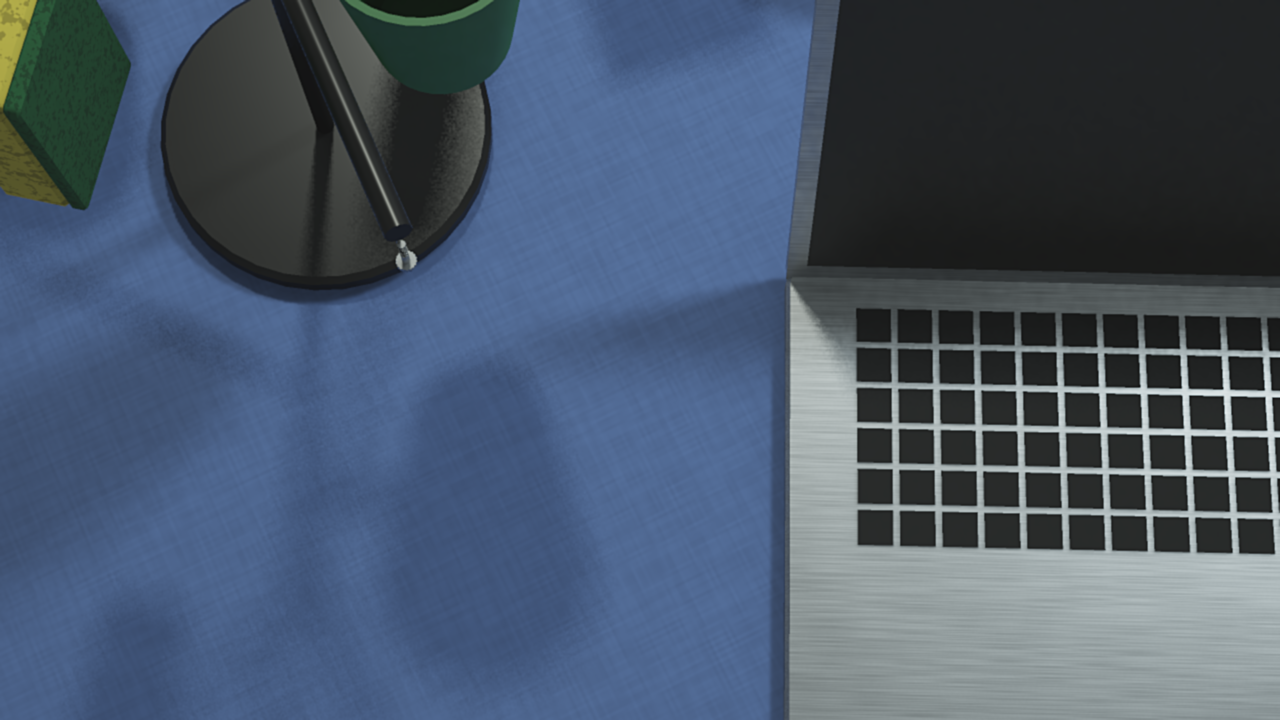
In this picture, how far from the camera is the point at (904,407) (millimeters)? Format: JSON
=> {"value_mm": 984}
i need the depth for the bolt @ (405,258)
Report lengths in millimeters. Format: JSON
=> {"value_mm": 735}
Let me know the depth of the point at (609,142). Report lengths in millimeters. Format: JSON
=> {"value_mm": 1034}
